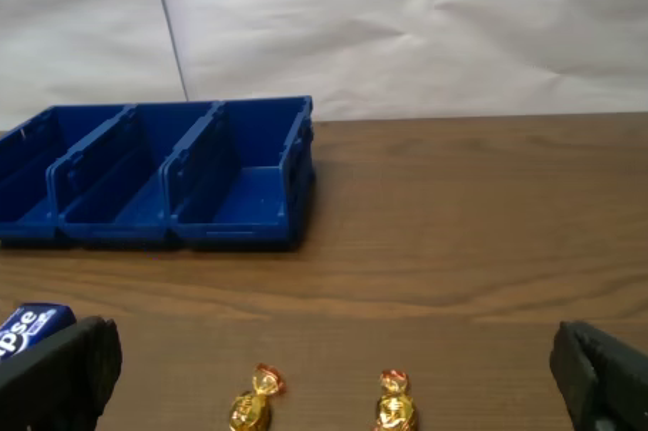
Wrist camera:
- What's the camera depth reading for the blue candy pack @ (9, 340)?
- approximately 29.4 cm
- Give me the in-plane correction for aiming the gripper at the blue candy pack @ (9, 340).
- 21.3 cm to the left; 15.6 cm down
